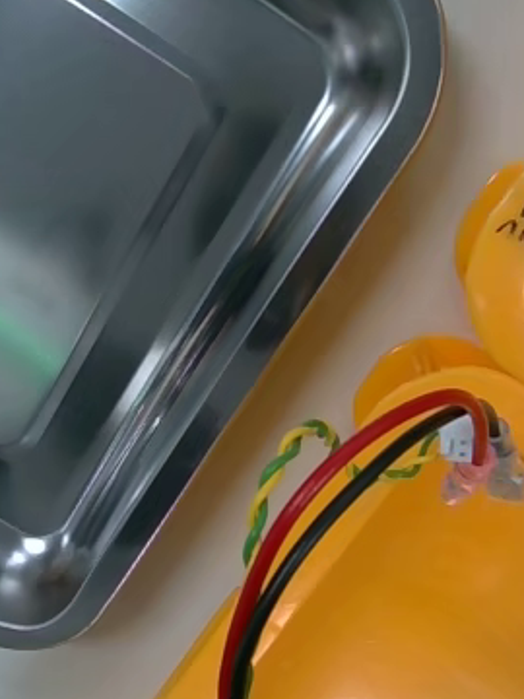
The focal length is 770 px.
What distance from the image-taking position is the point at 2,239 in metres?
0.256

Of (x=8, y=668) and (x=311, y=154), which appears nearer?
(x=311, y=154)

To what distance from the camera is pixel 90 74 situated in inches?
9.47

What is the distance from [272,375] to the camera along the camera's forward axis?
0.259 meters

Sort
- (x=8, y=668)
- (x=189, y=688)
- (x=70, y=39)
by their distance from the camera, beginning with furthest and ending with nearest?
(x=8, y=668)
(x=70, y=39)
(x=189, y=688)

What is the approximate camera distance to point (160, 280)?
25.4 cm

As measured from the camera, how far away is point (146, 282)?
0.255m

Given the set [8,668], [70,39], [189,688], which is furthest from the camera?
[8,668]

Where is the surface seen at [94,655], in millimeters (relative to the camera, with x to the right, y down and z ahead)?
(-67, 123, 296)

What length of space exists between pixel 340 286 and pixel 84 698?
7.77 inches

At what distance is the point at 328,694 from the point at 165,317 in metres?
0.158

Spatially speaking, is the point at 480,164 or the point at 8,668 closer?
the point at 480,164

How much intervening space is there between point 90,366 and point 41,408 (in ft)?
0.082

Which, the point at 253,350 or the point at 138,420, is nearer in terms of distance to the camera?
the point at 253,350

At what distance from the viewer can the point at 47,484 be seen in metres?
0.277

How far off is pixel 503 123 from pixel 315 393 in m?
0.100

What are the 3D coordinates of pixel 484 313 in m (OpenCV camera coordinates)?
(0.052, -0.008, 0.182)

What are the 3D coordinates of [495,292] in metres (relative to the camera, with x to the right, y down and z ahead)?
(0.054, -0.013, 0.180)

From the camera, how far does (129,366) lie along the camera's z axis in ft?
0.862

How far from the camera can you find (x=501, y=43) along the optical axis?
23.0 cm

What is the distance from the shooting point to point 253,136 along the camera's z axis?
241 millimetres

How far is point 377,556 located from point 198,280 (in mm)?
116

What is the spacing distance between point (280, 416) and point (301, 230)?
68 millimetres
